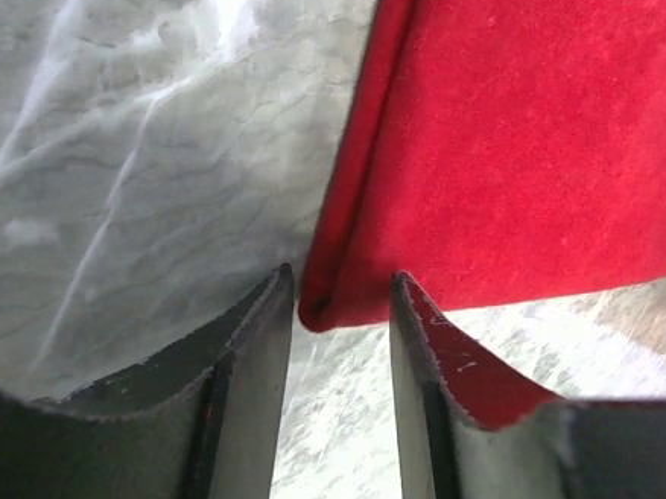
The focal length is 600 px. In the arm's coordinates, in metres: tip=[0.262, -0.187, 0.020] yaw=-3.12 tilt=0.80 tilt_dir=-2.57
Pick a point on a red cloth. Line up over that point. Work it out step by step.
Red cloth: at (602, 14)
Spot straight below the gripper: (319, 268)
Error right in the image: about 0.103 m
Error up in the image: about 0.054 m
Image right, in the arm's axes = (cos(yaw), sin(yaw)) = (cos(-3.12), sin(-3.12)) = (-1.000, -0.022)
Image up, in the arm's axes = (-sin(yaw), cos(yaw)) = (0.022, -1.000)
Move = error right * image right + error up * image up = 0.103 * (-1.000, -0.022) + 0.054 * (0.022, -1.000) = (-0.102, -0.056) m
New position = tip + move = (0.262, -0.187) + (-0.102, -0.056) = (0.160, -0.243) m
Distance to move = sqrt((-0.102)^2 + (-0.056)^2) = 0.116 m
Lined up to begin with (within 0.02 m)? 0.116 >= 0.02, so no
